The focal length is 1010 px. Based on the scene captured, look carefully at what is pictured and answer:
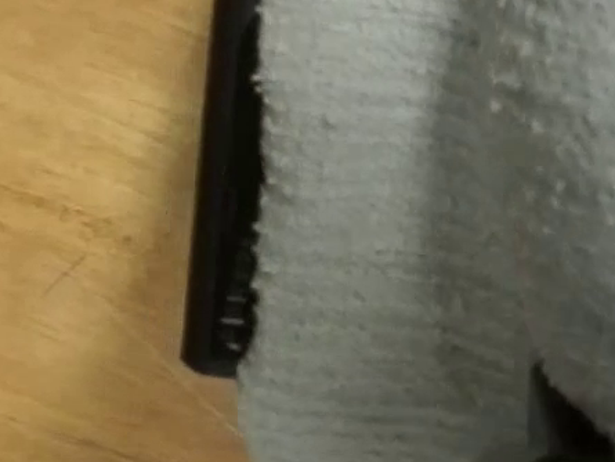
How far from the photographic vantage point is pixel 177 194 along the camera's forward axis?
32.2 cm

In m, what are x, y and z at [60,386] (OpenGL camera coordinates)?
(-0.079, -0.051, -0.335)

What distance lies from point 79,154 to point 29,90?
0.023 m

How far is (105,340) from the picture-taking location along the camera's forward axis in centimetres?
33.2

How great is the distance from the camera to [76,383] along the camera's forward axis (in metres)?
0.335

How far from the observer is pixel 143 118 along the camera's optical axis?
317mm

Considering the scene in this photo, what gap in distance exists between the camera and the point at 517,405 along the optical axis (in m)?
0.176

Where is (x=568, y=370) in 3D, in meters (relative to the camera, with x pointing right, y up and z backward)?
(0.041, -0.022, -0.155)

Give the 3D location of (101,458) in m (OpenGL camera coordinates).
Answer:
(-0.067, -0.075, -0.340)

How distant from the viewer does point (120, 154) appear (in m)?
0.319

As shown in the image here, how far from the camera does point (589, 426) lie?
0.466 ft

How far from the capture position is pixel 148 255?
1.069ft

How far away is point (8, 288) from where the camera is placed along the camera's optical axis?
32.8cm
